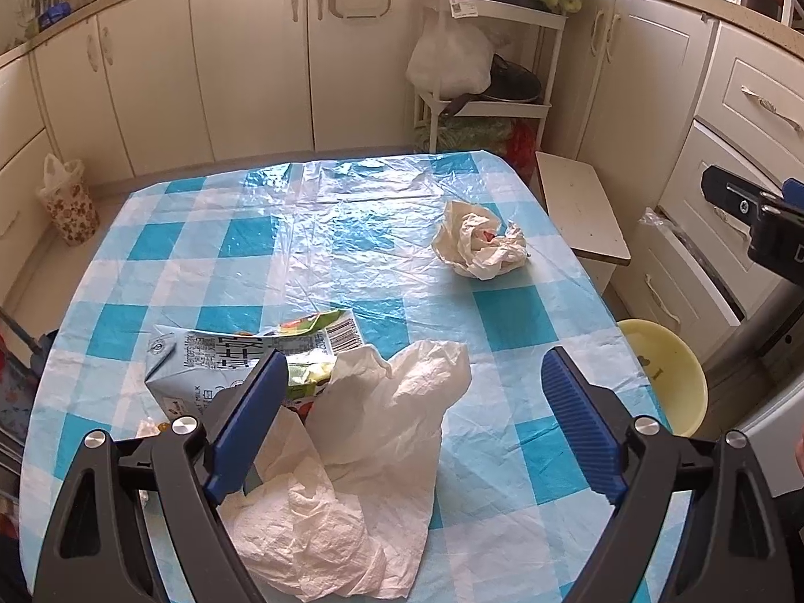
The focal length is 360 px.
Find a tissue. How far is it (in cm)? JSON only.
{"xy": [468, 244], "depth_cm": 27.1}
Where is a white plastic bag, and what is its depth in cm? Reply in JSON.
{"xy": [465, 59], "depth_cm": 76.6}
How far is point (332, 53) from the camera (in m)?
0.920
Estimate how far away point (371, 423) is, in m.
0.176
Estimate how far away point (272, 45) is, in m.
0.867
